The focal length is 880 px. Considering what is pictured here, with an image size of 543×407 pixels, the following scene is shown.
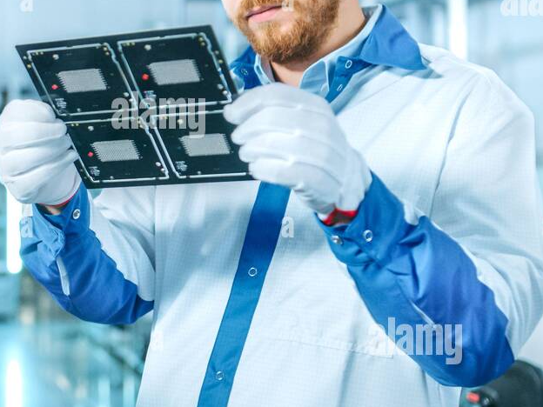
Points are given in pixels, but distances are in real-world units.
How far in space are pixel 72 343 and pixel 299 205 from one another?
646cm

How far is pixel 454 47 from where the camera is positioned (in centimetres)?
381

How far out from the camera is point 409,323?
42.0 inches

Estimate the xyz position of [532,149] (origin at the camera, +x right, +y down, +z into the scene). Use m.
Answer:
(0.35, -0.07, 1.23)

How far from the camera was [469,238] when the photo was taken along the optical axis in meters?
1.16

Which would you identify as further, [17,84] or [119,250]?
[17,84]

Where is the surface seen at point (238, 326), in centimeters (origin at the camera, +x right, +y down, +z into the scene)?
(-5, 17, 124)

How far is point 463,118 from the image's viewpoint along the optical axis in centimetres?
122

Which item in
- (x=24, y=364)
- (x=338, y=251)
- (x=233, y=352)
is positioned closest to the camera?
(x=338, y=251)

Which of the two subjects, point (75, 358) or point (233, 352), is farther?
point (75, 358)

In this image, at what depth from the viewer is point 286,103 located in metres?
0.96

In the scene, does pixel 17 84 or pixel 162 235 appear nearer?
pixel 162 235

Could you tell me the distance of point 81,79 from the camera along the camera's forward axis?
109cm

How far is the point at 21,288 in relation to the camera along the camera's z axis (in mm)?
8828

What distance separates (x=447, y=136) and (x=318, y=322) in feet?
0.99

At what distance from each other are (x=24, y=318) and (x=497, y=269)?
7864 mm

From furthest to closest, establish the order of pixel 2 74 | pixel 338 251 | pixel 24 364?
pixel 2 74 → pixel 24 364 → pixel 338 251

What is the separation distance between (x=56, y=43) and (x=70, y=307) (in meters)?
0.45

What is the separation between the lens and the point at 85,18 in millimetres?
8696

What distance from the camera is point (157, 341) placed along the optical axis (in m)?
1.34

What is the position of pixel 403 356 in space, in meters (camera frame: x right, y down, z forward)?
(0.17, 0.20, 1.23)

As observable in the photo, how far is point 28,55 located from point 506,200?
0.64m

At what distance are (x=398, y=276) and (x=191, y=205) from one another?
0.44 meters
